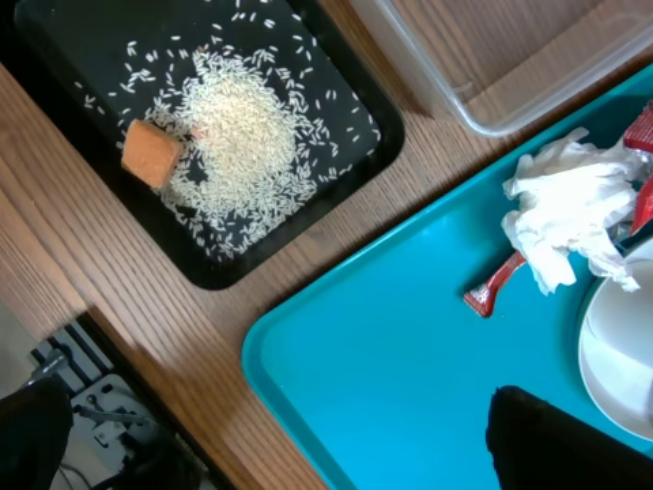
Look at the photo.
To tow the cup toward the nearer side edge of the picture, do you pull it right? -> yes
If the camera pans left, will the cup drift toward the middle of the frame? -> no
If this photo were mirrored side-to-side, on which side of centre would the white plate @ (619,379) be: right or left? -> left
